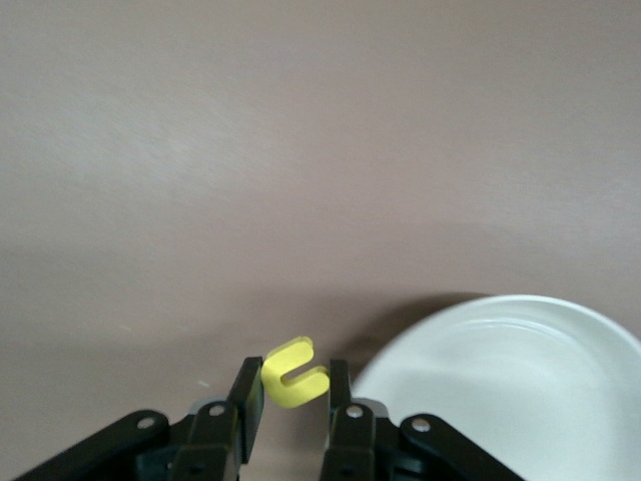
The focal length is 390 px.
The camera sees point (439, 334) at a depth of 21.3 centimetres.
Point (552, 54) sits 22.6 centimetres from the camera.
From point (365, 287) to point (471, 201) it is 7.9 centimetres.
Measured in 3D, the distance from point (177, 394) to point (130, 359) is 3.3 centimetres.
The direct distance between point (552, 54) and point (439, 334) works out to 17.6 centimetres.
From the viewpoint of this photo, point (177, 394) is 21.7 centimetres away.
